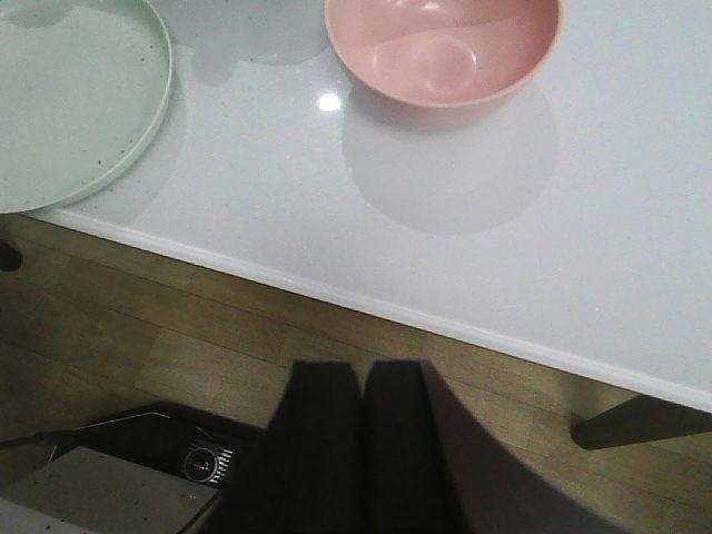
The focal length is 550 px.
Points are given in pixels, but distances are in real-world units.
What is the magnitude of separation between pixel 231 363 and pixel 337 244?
84.1cm

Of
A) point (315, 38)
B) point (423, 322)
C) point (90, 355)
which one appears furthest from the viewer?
point (90, 355)

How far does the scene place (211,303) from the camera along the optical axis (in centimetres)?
115.5

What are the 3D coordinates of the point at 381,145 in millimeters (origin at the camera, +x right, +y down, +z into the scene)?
(18, -71, 357)

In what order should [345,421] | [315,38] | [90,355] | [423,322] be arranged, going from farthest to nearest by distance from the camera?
1. [90,355]
2. [315,38]
3. [423,322]
4. [345,421]

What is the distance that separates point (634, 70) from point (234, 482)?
38.6 cm

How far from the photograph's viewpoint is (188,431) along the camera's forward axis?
0.97 m

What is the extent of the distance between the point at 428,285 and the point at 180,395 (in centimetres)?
90.1

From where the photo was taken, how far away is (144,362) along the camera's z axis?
3.675ft

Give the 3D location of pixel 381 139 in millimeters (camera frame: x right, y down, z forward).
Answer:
(19, -75, 358)

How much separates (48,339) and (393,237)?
1.06m

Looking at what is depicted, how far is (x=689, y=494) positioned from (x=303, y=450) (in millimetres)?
1173

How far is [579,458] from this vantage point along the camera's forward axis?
3.348 feet

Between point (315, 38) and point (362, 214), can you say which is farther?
point (315, 38)

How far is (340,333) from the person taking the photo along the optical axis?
44.08 inches

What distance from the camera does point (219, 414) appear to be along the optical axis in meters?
1.08

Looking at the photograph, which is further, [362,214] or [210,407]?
[210,407]

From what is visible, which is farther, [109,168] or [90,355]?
[90,355]

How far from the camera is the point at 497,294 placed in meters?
0.32

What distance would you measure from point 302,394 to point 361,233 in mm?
244

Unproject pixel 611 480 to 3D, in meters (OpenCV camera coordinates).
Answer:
(0.471, 0.411, 1.006)

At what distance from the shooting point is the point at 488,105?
0.977ft

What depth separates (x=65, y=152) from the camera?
352mm
